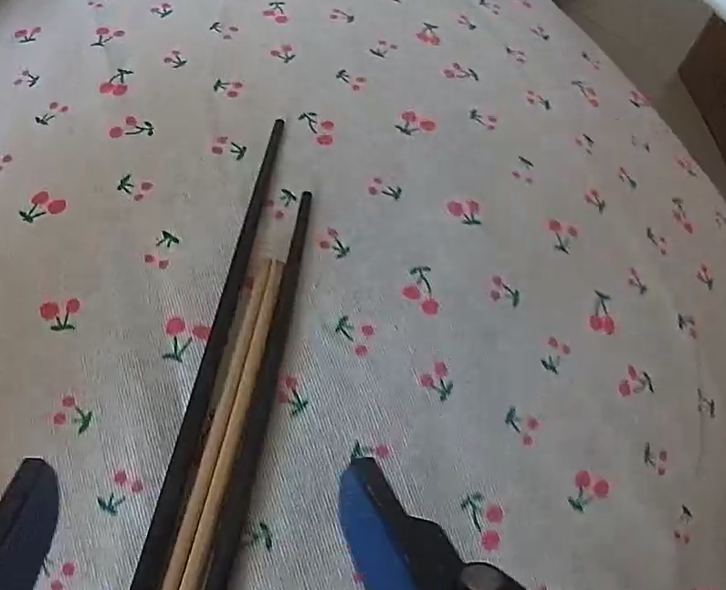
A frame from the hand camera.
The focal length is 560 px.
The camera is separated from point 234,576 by 5.5 inches.
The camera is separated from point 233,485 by 5.8 inches.
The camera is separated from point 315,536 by 5.9 inches.
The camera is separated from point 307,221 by 7.7 inches.
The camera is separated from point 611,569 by 6.4 inches.
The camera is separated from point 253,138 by 8.2 inches.
